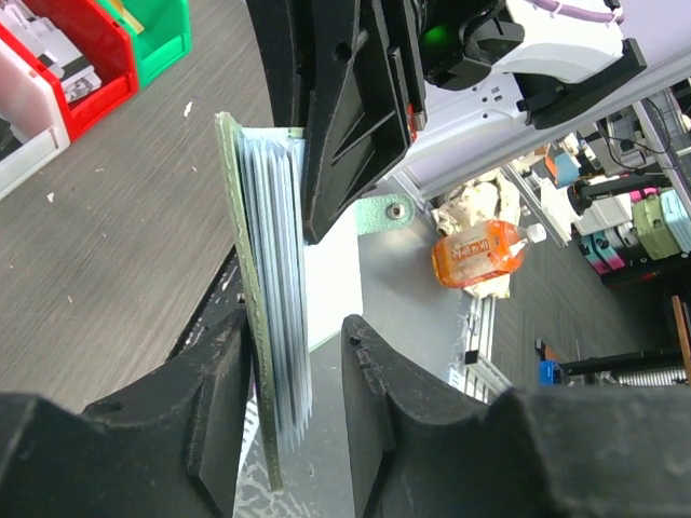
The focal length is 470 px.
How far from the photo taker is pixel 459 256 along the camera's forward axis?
2.953ft

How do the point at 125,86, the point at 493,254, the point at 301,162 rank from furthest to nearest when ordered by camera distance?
1. the point at 493,254
2. the point at 125,86
3. the point at 301,162

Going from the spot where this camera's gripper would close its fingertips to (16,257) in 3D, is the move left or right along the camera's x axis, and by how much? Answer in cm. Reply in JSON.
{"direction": "left", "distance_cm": 28.6}

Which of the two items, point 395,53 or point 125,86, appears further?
point 125,86

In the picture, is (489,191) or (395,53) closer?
(395,53)

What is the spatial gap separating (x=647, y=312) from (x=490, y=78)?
6.062 metres

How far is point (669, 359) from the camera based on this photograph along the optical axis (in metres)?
3.290

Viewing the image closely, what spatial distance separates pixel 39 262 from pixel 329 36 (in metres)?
0.369

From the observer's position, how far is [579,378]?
372.5cm

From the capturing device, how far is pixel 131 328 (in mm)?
461

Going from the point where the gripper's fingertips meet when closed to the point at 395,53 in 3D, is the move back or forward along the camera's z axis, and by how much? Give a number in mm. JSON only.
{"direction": "forward", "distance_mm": 71}

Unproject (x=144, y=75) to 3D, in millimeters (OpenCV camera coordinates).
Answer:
(-239, -218, 531)

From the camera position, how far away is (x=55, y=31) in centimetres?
47.2

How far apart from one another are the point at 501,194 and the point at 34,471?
3.530ft

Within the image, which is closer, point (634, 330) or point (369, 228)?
point (369, 228)

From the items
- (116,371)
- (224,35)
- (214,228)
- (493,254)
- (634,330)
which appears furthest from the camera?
(634,330)

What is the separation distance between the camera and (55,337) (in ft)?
1.330

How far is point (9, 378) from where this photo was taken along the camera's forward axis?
36.9cm

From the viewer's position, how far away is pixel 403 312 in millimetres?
819

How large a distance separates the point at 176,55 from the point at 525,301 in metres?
3.447

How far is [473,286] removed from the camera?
3.259 ft

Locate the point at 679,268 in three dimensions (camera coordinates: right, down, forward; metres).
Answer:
(3.320, 0.092, 4.956)

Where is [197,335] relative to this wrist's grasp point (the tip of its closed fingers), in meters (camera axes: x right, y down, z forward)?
(-0.152, 0.068, 0.367)

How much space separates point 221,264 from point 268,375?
455mm

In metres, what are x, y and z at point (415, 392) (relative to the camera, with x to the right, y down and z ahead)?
(0.012, 0.023, 0.083)

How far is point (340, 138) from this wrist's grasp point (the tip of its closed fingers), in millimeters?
99

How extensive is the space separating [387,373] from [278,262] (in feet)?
0.202
